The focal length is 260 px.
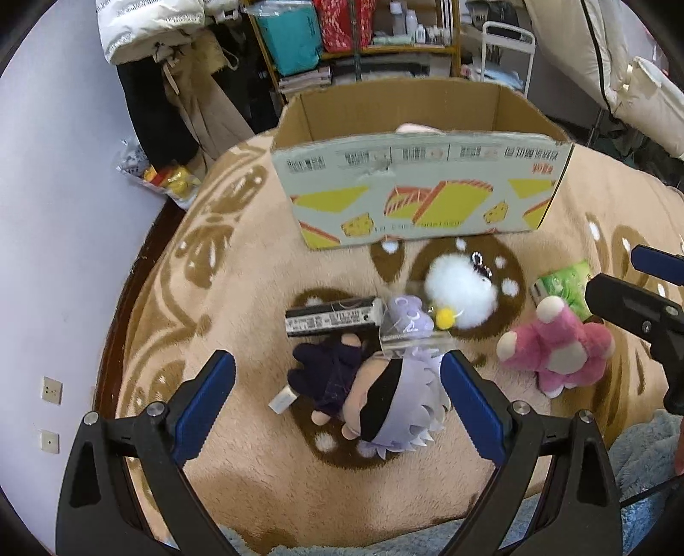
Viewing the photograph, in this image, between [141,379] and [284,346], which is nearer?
[284,346]

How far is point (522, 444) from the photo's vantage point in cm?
4.9

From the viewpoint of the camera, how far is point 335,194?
0.629ft

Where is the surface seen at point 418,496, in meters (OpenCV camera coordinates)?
(0.062, 0.170, 0.146)

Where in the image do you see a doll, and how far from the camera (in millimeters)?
[376, 397], 150 millimeters

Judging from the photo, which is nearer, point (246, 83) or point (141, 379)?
point (141, 379)

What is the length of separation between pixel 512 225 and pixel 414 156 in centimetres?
13.4

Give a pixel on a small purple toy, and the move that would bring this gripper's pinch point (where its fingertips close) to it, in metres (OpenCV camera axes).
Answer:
(408, 316), offset (0.051, -0.007, 0.056)

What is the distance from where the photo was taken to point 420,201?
0.196 meters

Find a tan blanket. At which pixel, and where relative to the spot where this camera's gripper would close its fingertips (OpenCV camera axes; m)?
(240,299), offset (-0.097, -0.014, 0.118)

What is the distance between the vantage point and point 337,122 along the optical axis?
0.268 metres

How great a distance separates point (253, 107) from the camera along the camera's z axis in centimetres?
87.3

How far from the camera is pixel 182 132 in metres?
0.709

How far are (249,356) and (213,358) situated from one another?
0.129 m

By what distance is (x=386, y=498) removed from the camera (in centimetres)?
15.0

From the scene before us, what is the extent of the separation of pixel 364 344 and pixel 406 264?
0.305 feet

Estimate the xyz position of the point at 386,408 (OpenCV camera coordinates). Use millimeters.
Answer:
(30, 80, 147)

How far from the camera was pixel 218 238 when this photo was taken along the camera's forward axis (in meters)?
0.310

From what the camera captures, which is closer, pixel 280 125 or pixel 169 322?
pixel 280 125

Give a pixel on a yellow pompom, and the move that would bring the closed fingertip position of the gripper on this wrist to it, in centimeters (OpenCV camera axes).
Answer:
(444, 319), offset (7.8, -0.5, 5.1)

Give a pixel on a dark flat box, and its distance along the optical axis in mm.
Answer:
(334,316), 172 mm

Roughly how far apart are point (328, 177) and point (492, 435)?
0.176 metres
